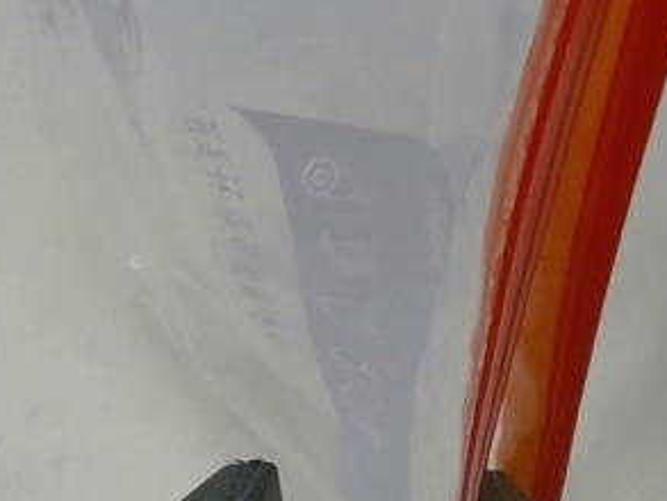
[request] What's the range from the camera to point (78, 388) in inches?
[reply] 15 in
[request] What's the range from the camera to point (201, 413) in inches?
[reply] 15 in
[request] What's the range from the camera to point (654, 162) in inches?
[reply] 18 in
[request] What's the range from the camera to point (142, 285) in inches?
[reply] 17 in
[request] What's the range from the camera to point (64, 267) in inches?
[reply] 17 in
